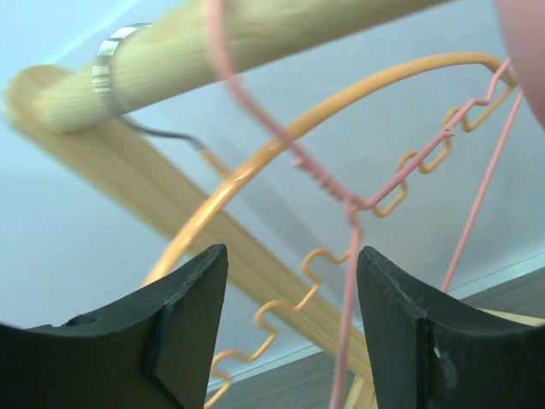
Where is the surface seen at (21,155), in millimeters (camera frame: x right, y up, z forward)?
(-279, 55, 428)

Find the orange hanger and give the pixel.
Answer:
(281, 145)

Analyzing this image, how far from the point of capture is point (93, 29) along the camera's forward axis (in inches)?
13.95

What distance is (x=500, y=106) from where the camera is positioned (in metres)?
0.408

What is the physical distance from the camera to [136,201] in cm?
27.8

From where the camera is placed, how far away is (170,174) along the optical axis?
0.964ft

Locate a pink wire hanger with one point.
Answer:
(341, 196)

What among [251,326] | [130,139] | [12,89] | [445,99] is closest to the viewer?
[12,89]

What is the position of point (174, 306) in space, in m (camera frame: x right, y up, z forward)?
(-0.023, -0.024, 0.088)

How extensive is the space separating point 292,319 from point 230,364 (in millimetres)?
383

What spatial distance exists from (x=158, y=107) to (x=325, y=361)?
496mm

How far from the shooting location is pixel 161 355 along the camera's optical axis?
0.259ft

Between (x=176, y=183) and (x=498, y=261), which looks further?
(x=498, y=261)

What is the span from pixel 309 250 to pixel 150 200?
0.300m

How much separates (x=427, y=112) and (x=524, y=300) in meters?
0.338

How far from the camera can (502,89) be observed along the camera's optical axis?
0.395 metres

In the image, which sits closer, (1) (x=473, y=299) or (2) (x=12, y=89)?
(2) (x=12, y=89)

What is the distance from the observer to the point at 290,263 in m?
0.552

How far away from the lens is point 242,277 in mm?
347
